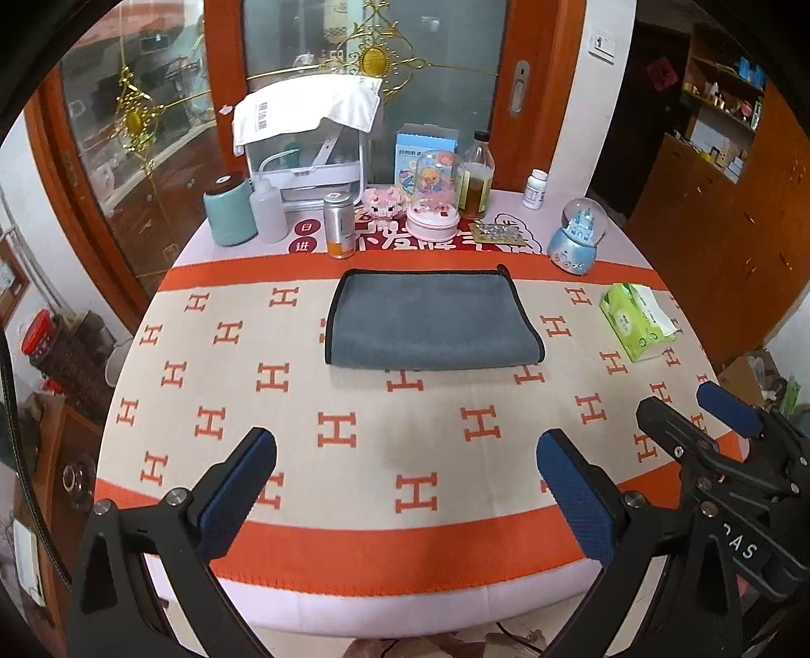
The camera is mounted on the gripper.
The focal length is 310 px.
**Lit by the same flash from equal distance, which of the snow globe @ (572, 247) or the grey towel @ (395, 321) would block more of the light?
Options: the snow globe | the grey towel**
the grey towel

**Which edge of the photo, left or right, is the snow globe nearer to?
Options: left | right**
right

